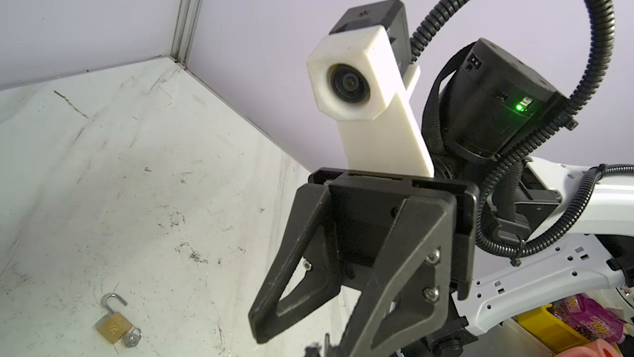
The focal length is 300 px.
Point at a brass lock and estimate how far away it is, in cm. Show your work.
Location: (116, 329)
Edge pixels: (103, 298), (127, 346)
Size in pixels = √((127 − 103)² + (346 − 298)²) = 54 px
Actual size ≈ 6.3 cm
Depth = focal length × actual size ÷ size in pixels = 300 × 6.3 ÷ 54 = 35.0 cm
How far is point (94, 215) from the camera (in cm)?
42.0
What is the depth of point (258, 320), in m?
0.131
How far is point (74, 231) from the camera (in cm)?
39.4
